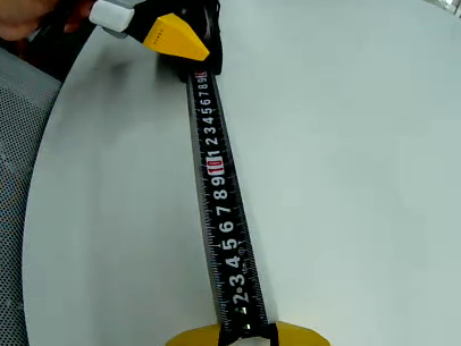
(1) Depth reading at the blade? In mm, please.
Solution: The estimated depth of the blade from the camera is 120 mm.
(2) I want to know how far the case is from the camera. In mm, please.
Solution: The photo places the case at a depth of 142 mm.
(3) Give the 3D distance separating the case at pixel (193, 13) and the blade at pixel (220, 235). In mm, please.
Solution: The estimated distance from the blade to the case is 172 mm.
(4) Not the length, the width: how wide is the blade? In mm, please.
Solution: The estimated width of the blade is 22 mm.
